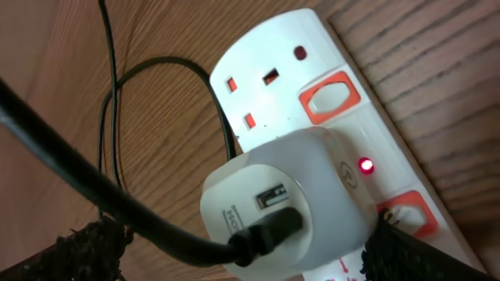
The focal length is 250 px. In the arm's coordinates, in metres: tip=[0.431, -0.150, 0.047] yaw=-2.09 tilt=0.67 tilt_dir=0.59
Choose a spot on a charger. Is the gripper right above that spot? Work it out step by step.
Charger: pixel (269, 229)
Going straight down, the gripper lands at: (247, 231)
Error right in the picture ≈ 0.019 m
Error up in the picture ≈ 0.015 m
Picture right, in the arm's axes = (cos(yaw), sin(yaw)) = (cos(-2.09), sin(-2.09)) = (-0.496, -0.868)
Picture up, in the arm's axes = (-sin(yaw), cos(yaw)) = (0.868, -0.496)
Move = error right * picture right + error up * picture up = 0.019 * (-0.496, -0.868) + 0.015 * (0.868, -0.496) = (0.004, -0.024) m
Target = tip + move = (0.431, -0.150) + (0.004, -0.024) = (0.435, -0.174) m
Length of the move = sqrt(0.004^2 + (-0.024)^2) = 0.024 m
Lined up (within 0.02 m)? 0.024 >= 0.02, so no
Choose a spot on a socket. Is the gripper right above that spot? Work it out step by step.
Socket: pixel (312, 47)
Going straight down, the gripper lands at: (247, 231)
Error right in the picture ≈ 0.007 m
Error up in the picture ≈ 0.072 m
Picture right, in the arm's axes = (cos(yaw), sin(yaw)) = (cos(-2.09), sin(-2.09)) = (-0.496, -0.868)
Picture up, in the arm's axes = (-sin(yaw), cos(yaw)) = (0.868, -0.496)
Move = error right * picture right + error up * picture up = 0.007 * (-0.496, -0.868) + 0.072 * (0.868, -0.496) = (0.059, -0.042) m
Target = tip + move = (0.431, -0.150) + (0.059, -0.042) = (0.490, -0.192) m
Length of the move = sqrt(0.059^2 + (-0.042)^2) = 0.072 m
Lined up (within 0.02 m)? 0.072 >= 0.02, so no
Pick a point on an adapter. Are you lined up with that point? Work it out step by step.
Adapter: pixel (312, 179)
Going straight down, the gripper lands at: (247, 231)
Error right in the picture ≈ 0.024 m
Error up in the picture ≈ 0.025 m
Picture right, in the arm's axes = (cos(yaw), sin(yaw)) = (cos(-2.09), sin(-2.09)) = (-0.496, -0.868)
Picture up, in the arm's axes = (-sin(yaw), cos(yaw)) = (0.868, -0.496)
Move = error right * picture right + error up * picture up = 0.024 * (-0.496, -0.868) + 0.025 * (0.868, -0.496) = (0.010, -0.033) m
Target = tip + move = (0.431, -0.150) + (0.010, -0.033) = (0.441, -0.183) m
Length of the move = sqrt(0.010^2 + (-0.033)^2) = 0.034 m
Lined up (within 0.02 m)? 0.034 >= 0.02, so no
